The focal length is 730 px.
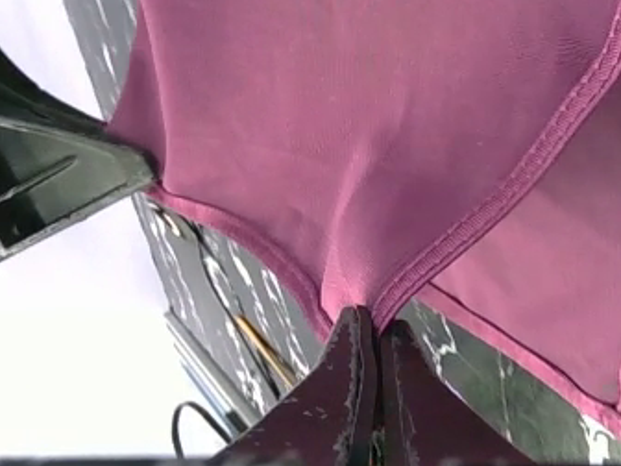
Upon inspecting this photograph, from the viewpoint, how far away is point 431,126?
0.206m

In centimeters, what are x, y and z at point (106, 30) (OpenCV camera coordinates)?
(-15.9, -15.9, 58.6)

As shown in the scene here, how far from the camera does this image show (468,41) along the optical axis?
0.186m

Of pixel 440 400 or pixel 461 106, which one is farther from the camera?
pixel 461 106

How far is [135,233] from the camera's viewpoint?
0.850 metres

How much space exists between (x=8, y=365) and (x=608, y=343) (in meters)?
0.792

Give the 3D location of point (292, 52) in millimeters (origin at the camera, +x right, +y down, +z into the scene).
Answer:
(-6, -62, 252)

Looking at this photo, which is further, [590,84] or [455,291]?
[455,291]

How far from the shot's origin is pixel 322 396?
0.317ft

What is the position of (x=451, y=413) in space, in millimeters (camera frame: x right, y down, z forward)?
(18, 23, 90)

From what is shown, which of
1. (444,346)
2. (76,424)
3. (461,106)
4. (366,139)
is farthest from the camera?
(76,424)

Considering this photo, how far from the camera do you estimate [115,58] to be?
591 mm

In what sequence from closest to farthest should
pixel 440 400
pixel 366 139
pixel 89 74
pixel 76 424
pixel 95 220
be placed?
pixel 440 400, pixel 366 139, pixel 89 74, pixel 95 220, pixel 76 424

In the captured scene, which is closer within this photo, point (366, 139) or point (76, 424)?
point (366, 139)

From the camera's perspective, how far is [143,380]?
3.063 ft

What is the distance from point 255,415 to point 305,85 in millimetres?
460

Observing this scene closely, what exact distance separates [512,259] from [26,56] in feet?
2.163

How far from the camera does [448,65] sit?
19.6cm

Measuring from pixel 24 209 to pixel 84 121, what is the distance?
4.7 centimetres

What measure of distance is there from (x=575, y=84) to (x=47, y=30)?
686 millimetres

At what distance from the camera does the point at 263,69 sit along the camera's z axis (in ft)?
0.843

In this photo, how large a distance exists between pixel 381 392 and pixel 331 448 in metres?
0.024

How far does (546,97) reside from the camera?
0.168m
